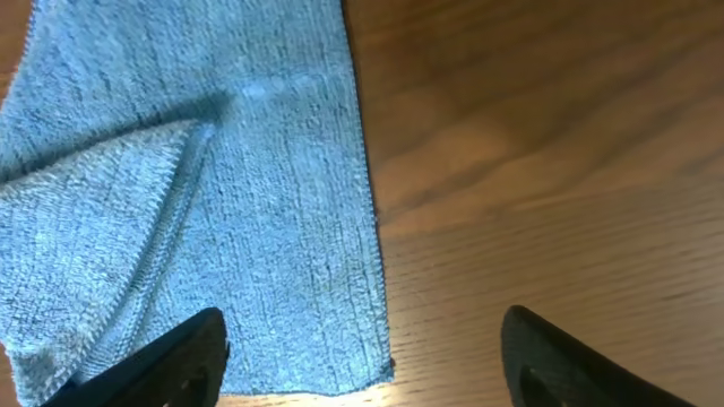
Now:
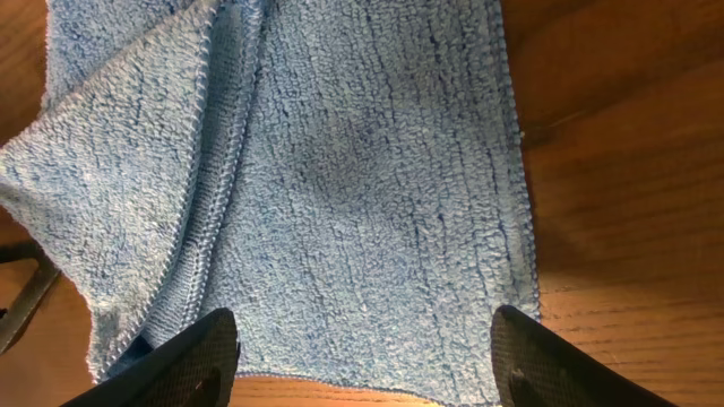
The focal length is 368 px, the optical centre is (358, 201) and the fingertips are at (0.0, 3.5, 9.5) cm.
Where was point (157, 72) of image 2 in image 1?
[131, 166]
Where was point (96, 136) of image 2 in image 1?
[64, 207]
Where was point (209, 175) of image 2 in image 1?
[156, 236]
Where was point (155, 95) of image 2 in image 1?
[126, 181]
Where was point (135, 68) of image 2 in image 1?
[112, 161]
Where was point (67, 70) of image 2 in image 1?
[18, 143]
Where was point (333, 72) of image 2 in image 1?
[259, 170]
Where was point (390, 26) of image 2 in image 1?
[300, 149]
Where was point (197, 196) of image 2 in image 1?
[146, 252]
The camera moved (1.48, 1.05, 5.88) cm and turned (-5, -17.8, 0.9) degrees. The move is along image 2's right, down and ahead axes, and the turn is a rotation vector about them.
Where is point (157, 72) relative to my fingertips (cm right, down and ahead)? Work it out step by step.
In image 1: (131, 166)
Lens distortion: small
With the camera's turn undone = (131, 166) rotated by (5, 17.8, -0.9) degrees = (265, 142)
Disparity in x = 265 - 157 = 108 px
Pixels from centre = 265 - 358 = -93 px
Depth = (focal length * move right - pixels from centre * move ahead) / disparity = (368 * 1.48 - (-93) * 5.88) / 108 = (544.64 - (-546.84)) / 108 = 1091.48 / 108 = 10.1 cm
Right of the camera = (x - centre x) * depth / focal length = (157 - 358) * 10.1 / 368 = -5.5 cm
Down from the camera = (y - centre y) * depth / focal length = (72 - 201) * 10.1 / 368 = -3.5 cm
Offset = (right, down, depth) - fingertips = (-5.5, -3.5, 10.1) - (0.0, 3.5, 9.5) = (-5.5, -7.0, 0.6) cm
Is that point where the fingertips would close? no
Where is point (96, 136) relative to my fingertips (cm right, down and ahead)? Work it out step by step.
In image 1: (64, 207)
Lens distortion: small
With the camera's turn undone = (64, 207) rotated by (5, 17.8, -0.9) degrees = (218, 179)
Disparity in x = 218 - 96 = 122 px
Pixels from centre = 218 - 358 = -140 px
Depth = (focal length * move right - pixels from centre * move ahead) / disparity = (368 * 1.48 - (-140) * 5.88) / 122 = (544.64 - (-823.2)) / 122 = 1367.84 / 122 = 11.2 cm
Right of the camera = (x - centre x) * depth / focal length = (96 - 358) * 11.2 / 368 = -8.0 cm
Down from the camera = (y - centre y) * depth / focal length = (136 - 201) * 11.2 / 368 = -2.0 cm
Offset = (right, down, depth) - fingertips = (-8.0, -2.0, 11.2) - (0.0, 3.5, 9.5) = (-8.0, -5.5, 1.7) cm
Is that point where the fingertips would close? no
